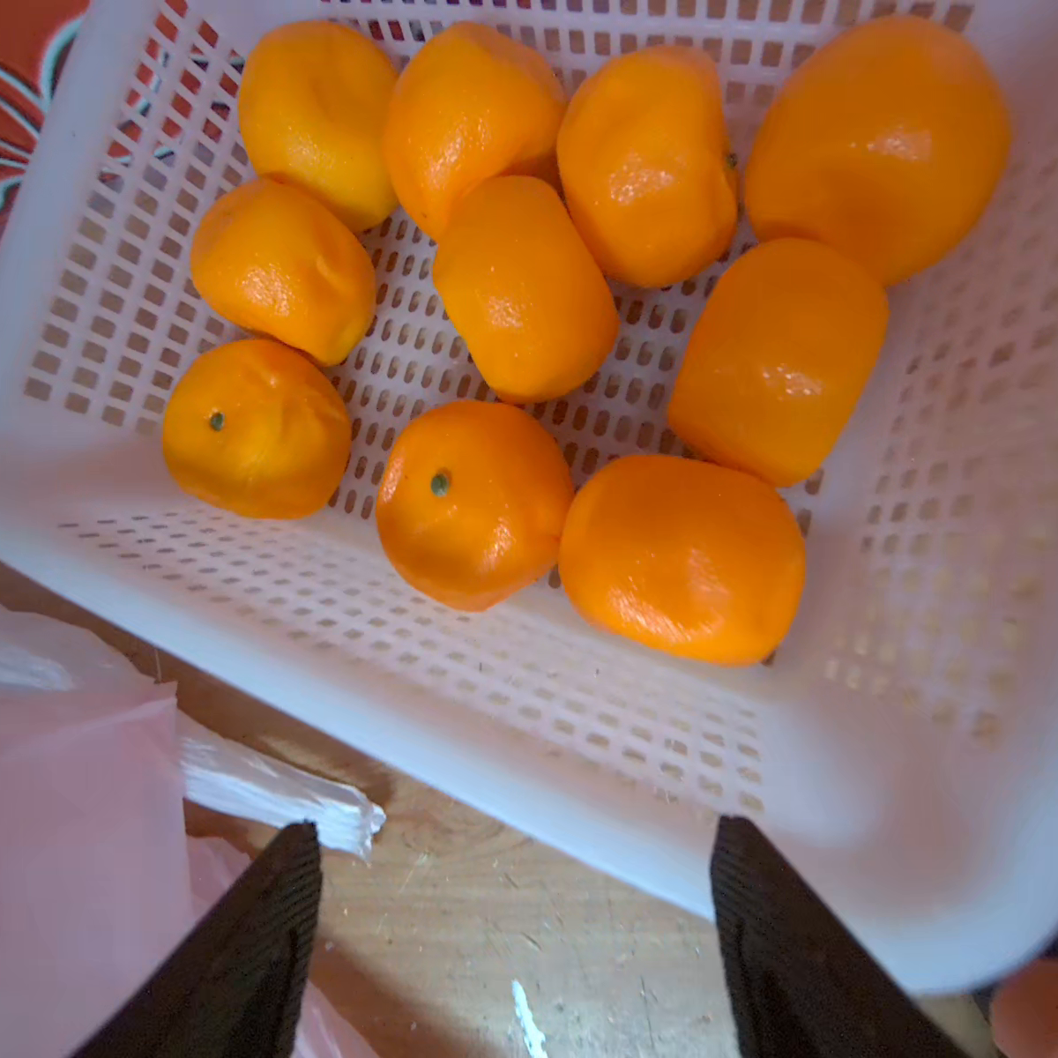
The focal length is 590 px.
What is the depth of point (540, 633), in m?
0.23
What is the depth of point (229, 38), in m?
0.25
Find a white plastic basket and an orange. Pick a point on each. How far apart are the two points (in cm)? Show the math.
White plastic basket: at (934, 725), depth ≈ 14.3 cm
Orange: at (886, 134), depth ≈ 17.1 cm
Difference in the image plane ≈ 15.0 cm
Depth difference = 17.1 - 14.3 = 2.8 cm
Straight-line distance = √(difference in the image plane² + depth difference²) = √(15.0² + 2.8²) = 15.3 cm
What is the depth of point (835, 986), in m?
0.06
